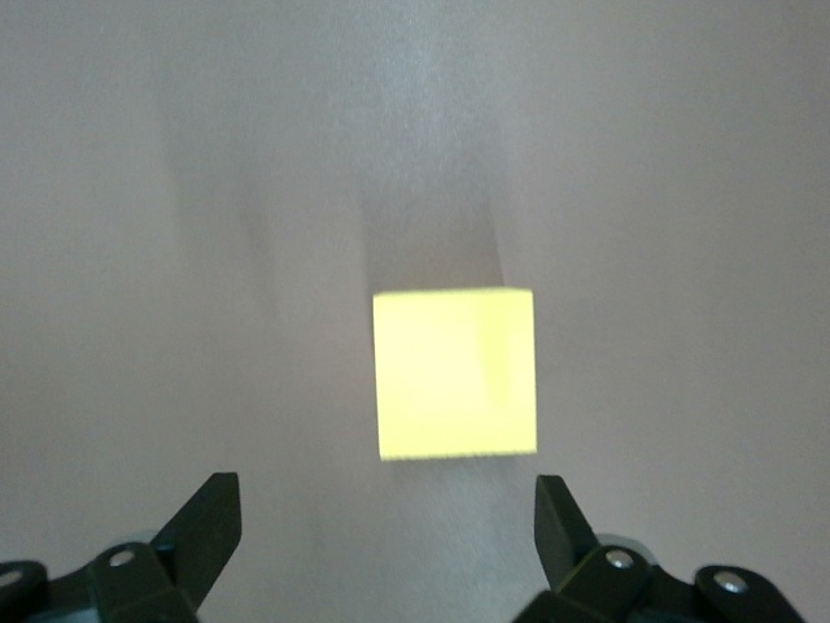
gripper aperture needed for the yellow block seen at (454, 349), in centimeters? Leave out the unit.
6.1
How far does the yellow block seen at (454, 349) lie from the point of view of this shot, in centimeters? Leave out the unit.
19.5
